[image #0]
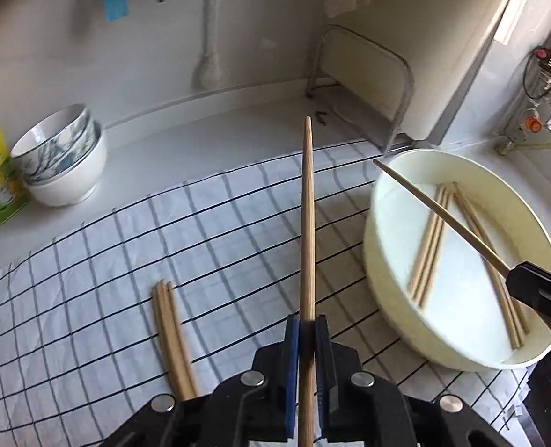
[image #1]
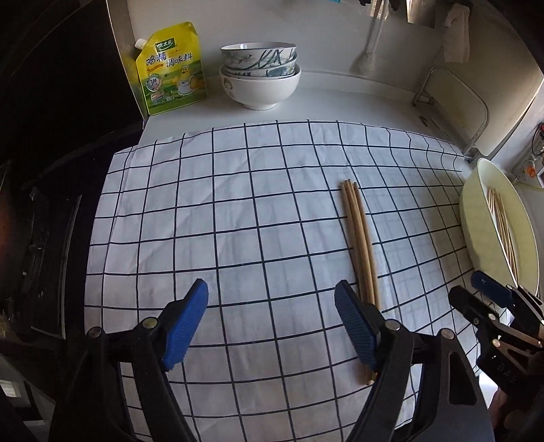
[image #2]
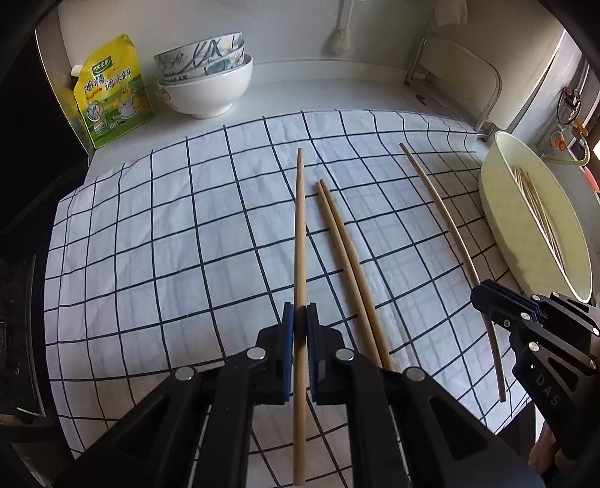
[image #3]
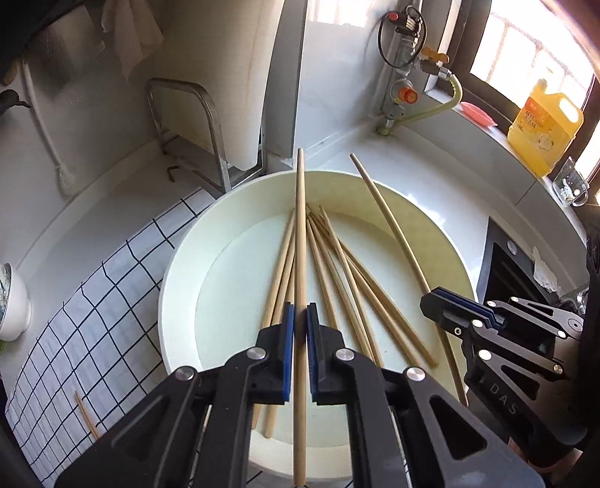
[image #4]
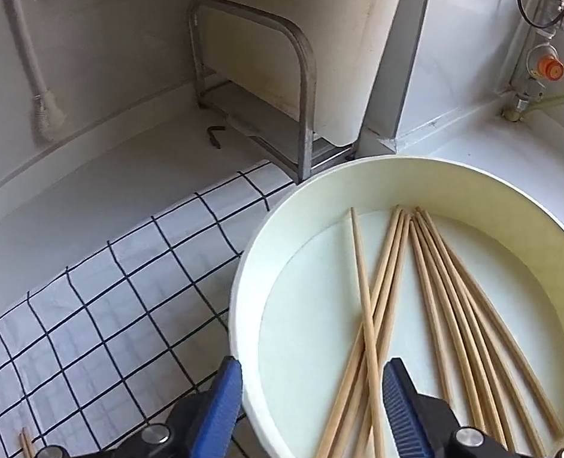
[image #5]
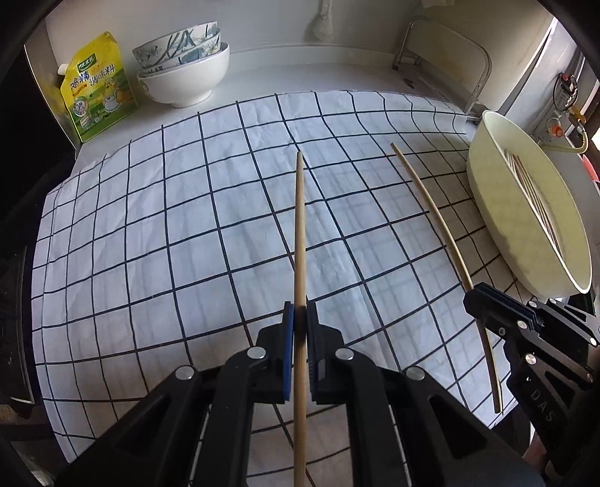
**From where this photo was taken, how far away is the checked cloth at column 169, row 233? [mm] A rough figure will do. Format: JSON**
{"value_mm": 175}

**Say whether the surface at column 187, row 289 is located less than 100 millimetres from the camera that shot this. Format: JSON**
{"value": false}

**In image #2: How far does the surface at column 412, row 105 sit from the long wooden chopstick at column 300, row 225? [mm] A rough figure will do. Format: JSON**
{"value_mm": 403}

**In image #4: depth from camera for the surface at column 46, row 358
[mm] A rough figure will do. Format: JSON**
{"value_mm": 259}

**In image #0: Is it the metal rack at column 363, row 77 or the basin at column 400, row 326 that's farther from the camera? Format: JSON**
{"value": "metal rack"}

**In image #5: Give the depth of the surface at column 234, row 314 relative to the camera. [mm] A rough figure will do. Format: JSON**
{"value_mm": 154}

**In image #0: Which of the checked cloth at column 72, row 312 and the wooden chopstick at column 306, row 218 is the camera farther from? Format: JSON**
{"value": "checked cloth"}

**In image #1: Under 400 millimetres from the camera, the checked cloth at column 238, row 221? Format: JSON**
{"value": true}

